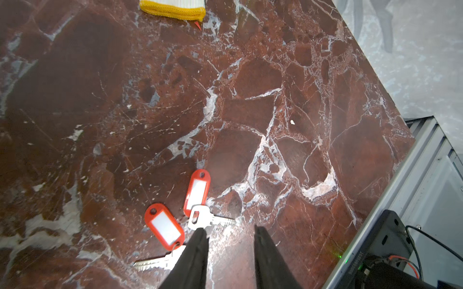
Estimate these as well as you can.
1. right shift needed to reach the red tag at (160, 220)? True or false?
False
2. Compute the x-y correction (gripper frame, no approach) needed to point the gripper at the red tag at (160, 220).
Left by 71 mm, down by 49 mm
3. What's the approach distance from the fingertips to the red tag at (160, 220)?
~50 mm
